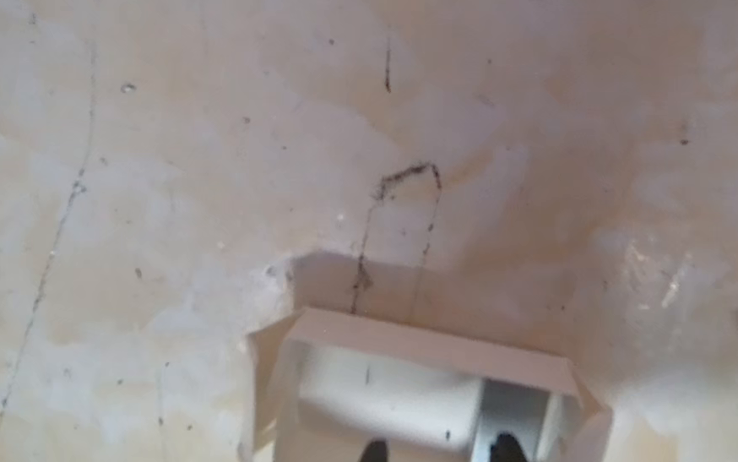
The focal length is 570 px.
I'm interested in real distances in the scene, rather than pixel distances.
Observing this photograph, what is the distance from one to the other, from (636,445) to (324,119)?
87mm

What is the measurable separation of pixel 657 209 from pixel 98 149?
0.347 ft

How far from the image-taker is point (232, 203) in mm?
114

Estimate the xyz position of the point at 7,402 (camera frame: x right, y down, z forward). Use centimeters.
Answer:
(-8.0, 3.5, 14.5)

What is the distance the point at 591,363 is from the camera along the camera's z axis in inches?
4.36

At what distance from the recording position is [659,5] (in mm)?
85

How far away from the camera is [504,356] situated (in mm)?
110

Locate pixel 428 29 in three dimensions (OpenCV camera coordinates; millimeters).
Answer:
(11, -33, 94)

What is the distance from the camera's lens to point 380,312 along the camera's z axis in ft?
0.382

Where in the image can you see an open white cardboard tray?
[405, 360]

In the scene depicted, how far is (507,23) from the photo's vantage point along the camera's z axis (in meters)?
0.091

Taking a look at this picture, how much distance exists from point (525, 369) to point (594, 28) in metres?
0.059

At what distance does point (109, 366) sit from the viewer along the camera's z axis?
0.135m

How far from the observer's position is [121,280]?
4.96 inches

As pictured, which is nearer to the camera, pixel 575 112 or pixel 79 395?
pixel 575 112

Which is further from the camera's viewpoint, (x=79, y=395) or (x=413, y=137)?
(x=79, y=395)

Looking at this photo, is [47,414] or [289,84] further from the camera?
[47,414]

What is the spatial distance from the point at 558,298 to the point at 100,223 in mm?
92
